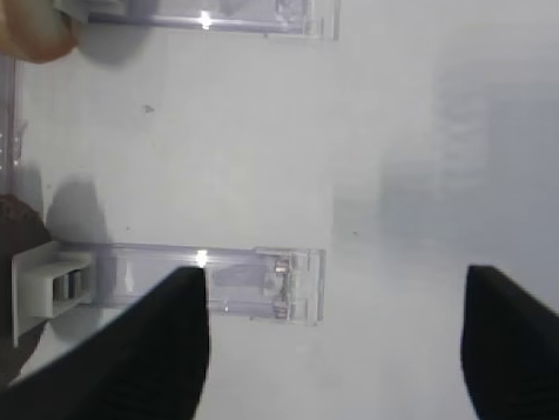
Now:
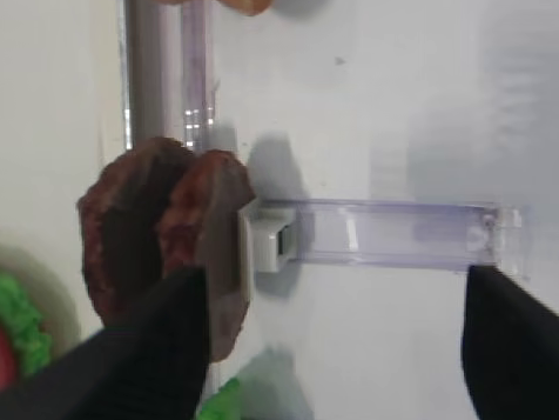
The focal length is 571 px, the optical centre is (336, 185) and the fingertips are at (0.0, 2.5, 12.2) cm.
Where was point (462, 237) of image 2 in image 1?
[259, 282]
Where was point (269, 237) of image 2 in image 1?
[45, 281]
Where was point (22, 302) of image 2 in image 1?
out of view
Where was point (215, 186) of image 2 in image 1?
out of view
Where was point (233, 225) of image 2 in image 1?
[7, 269]
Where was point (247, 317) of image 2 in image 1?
[28, 363]
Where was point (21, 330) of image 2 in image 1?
out of view
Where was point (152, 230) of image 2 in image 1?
out of view
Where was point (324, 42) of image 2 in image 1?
[134, 90]
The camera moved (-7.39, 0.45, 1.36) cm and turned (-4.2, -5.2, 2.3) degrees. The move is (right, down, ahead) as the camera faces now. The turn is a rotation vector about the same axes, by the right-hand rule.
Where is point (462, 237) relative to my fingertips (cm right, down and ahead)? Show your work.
Match in image 1: (259, 282)
Lens distortion: small
Without the rotation = (259, 282) rotated by (4.2, 5.2, -2.3) degrees = (315, 241)
Parallax in x = 315 - 462 = -147 px
Pixels from centre = 315 - 336 = -21 px
Depth = (focal length × move right - pixels from centre × move ahead) / parallax = (571 × (-7.39) - (-21) × 1.36) / (-147) = (-4219.69 - (-28.56)) / (-147) = -4191.13 / (-147) = 28.5 cm
Right of the camera = (x - centre x) × depth / focal length = (462 - 336) × 28.5 / 571 = 6.3 cm
Down from the camera = (y - centre y) × depth / focal length = (237 - 185) × 28.5 / 571 = 2.6 cm
From the fingertips = (right, down, depth) - fingertips = (6.3, 2.6, 28.5) - (0.0, 2.5, 12.2) = (6.3, 0.1, 16.3) cm
Between the fingers? no
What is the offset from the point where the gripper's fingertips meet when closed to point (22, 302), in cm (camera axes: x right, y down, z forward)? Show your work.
Match in image 1: out of view, so can't triangulate
Estimated depth ≈ 30.0 cm
Right of the camera ≈ -16.3 cm
Down from the camera ≈ 6.1 cm
From the fingertips = (right, down, depth) - fingertips = (-16.3, 6.1, 30.0) - (0.0, 2.5, 12.2) = (-16.3, 3.6, 17.8) cm
Between the fingers? no
